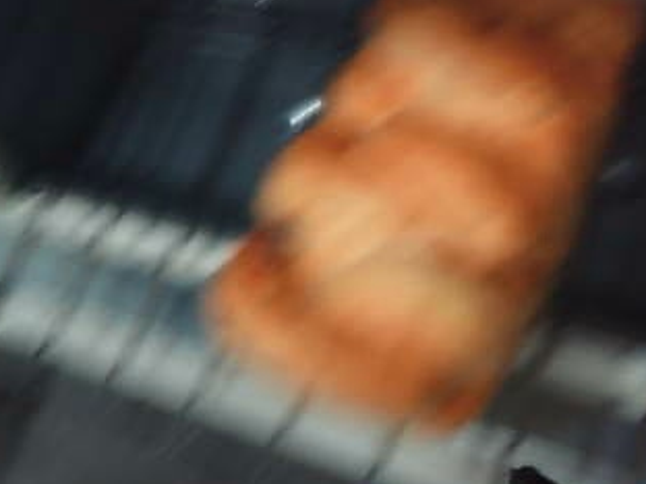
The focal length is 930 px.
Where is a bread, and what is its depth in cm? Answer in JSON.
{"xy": [433, 199], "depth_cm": 16.2}
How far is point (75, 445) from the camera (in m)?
0.315
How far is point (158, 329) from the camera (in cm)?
31.6
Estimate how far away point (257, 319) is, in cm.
17.2
